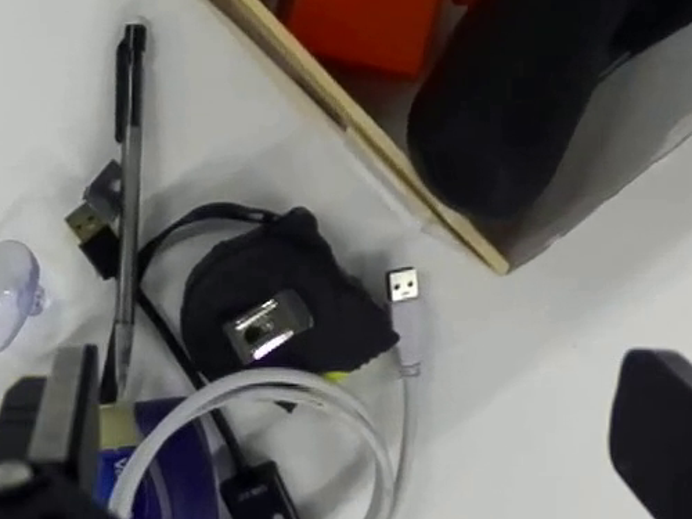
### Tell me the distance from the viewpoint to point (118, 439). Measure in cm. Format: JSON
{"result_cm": 36.5}

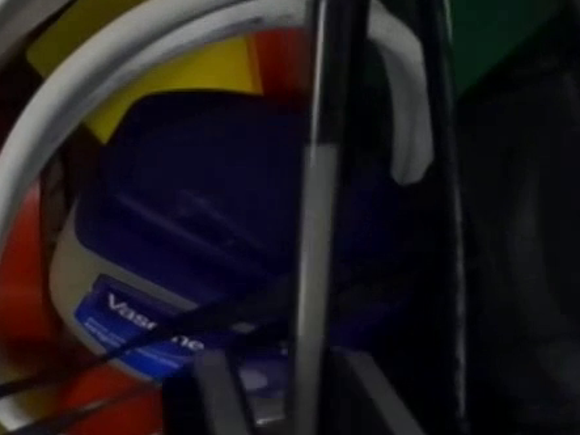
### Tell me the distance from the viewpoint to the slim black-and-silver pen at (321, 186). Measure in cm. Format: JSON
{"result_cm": 15.9}

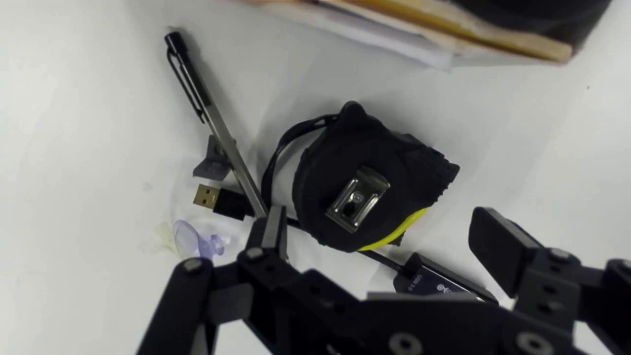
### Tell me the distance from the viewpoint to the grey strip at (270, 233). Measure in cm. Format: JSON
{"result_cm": 12.9}

